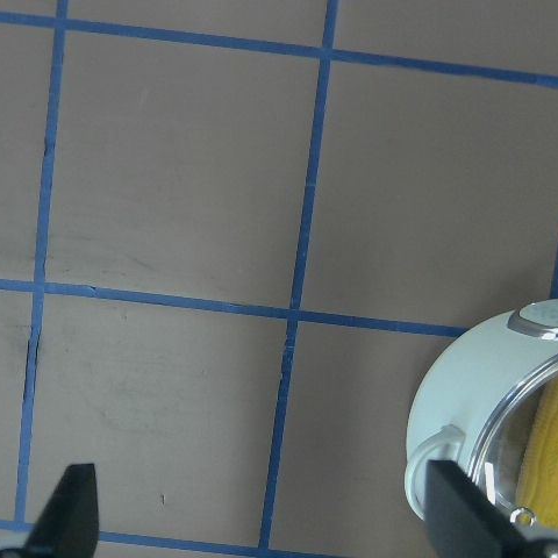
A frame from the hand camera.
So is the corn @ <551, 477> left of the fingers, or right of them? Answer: right
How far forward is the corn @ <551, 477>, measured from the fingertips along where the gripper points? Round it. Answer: 0.26 m
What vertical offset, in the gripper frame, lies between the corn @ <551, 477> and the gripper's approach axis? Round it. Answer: down 0.13 m
